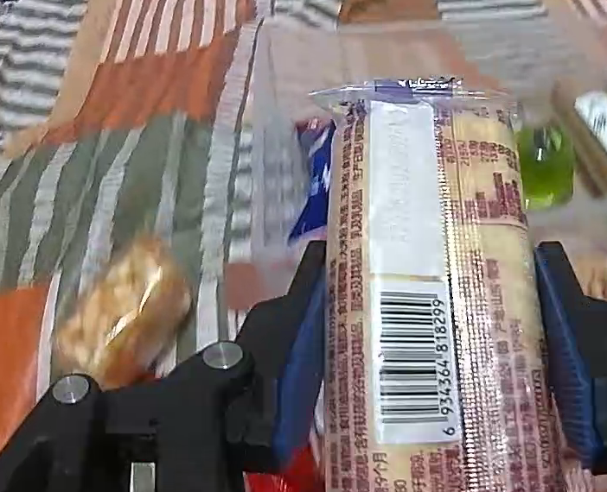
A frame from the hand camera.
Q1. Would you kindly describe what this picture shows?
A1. A black gripper is holding a long, clear-wrapped snack with a barcode above a patterned striped cloth, with a clear plastic container and a smaller wrapped item nearby.

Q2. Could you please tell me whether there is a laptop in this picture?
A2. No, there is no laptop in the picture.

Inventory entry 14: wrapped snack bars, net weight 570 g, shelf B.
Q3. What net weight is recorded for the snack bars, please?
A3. 570 g

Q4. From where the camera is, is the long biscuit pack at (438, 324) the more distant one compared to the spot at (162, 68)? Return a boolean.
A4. False

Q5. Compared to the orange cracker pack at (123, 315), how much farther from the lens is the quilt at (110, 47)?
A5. 271 millimetres

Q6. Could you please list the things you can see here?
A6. I can see a gripper, a long wrapped snack, a small wrapped golden-brown item, a clear plastic container, a shiny green item, a blue wrapper and a striped cloth.

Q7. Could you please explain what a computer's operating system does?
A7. It manages the computer's hardware and lets other programs run on it.

